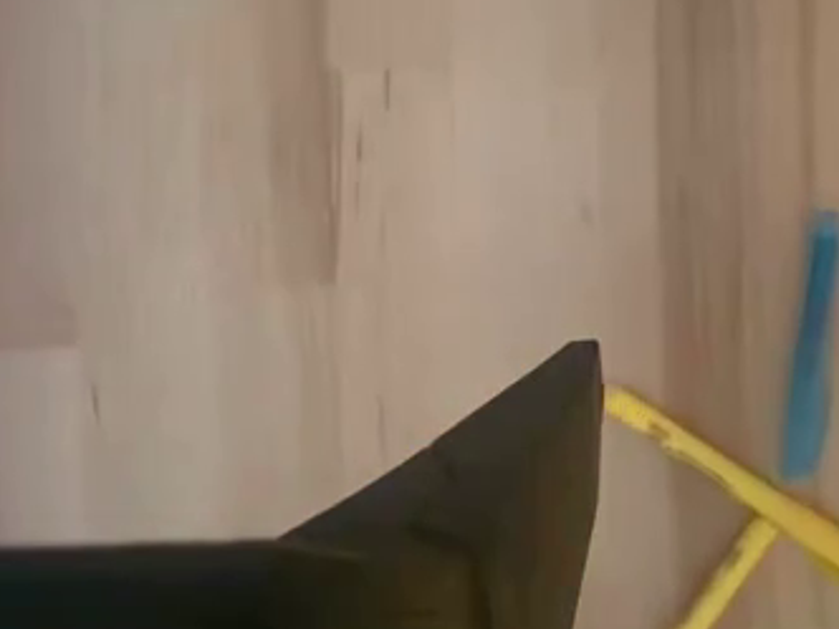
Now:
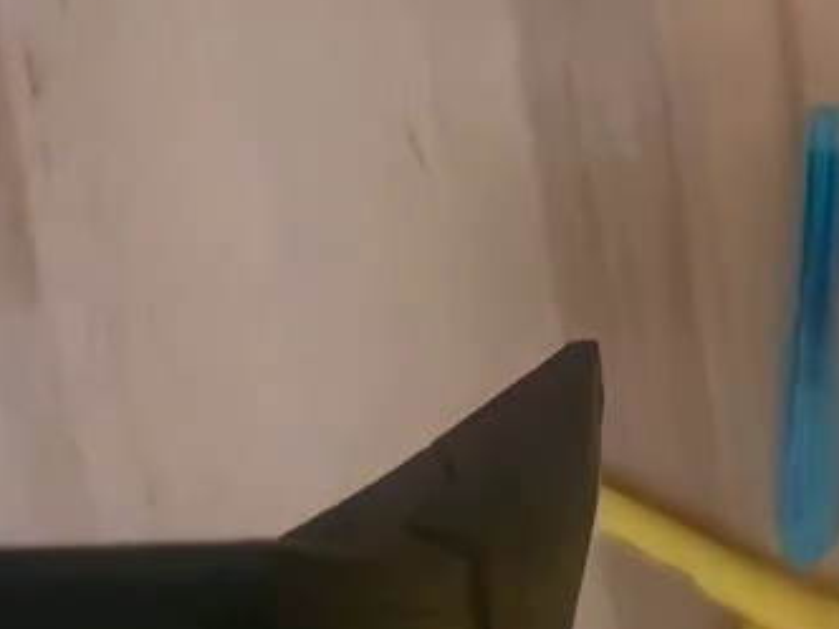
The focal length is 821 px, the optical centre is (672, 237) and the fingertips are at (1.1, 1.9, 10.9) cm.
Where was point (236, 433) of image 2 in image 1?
[445, 377]
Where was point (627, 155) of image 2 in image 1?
[713, 230]
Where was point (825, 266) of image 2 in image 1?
[819, 303]
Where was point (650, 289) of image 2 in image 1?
[717, 310]
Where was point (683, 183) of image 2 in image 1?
[743, 248]
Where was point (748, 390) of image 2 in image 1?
[769, 374]
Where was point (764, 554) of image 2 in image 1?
[769, 476]
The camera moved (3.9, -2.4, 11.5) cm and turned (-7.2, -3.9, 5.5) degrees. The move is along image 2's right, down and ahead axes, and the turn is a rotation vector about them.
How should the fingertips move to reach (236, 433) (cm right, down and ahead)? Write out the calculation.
Match in image 1: (445, 377)
Lens distortion: small
Corrected for the turn = (445, 377) rotated by (7.2, 3.9, -5.5) degrees = (516, 289)
Shift in x = 516 - 236 = 280 px
Pixels from centre = 516 - 672 = -156 px
Depth = (focal length * move right - pixels from centre * move ahead) / shift = (821 * 3.9 - (-156) * 11.5) / 280 = (3201.9 - (-1794)) / 280 = 4995.9 / 280 = 17.8 cm
Right of the camera ≈ -9.6 cm
Down from the camera ≈ 4.3 cm
Offset = (right, down, depth) - fingertips = (-9.6, 4.3, 17.8) - (1.1, 1.9, 10.9) = (-10.7, 2.4, 6.9) cm
Would closing now pinch that exact spot? no
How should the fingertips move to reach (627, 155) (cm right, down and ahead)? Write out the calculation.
Match in image 1: (713, 230)
Lens distortion: small
Corrected for the turn = (713, 230) rotated by (7.2, 3.9, -5.5) degrees = (764, 119)
Shift in x = 764 - 627 = 137 px
Pixels from centre = 764 - 672 = 92 px
Depth = (focal length * move right - pixels from centre * move ahead) / shift = (821 * 3.9 - 92 * 11.5) / 137 = (3201.9 - 1058) / 137 = 2143.9 / 137 = 15.6 cm
Right of the camera = (x - centre x) * depth / focal length = (627 - 672) * 15.6 / 821 = -0.9 cm
Down from the camera = (y - centre y) * depth / focal length = (155 - 237) * 15.6 / 821 = -1.6 cm
Offset = (right, down, depth) - fingertips = (-0.9, -1.6, 15.6) - (1.1, 1.9, 10.9) = (-2.0, -3.5, 4.7) cm
Would closing now pinch that exact spot? no
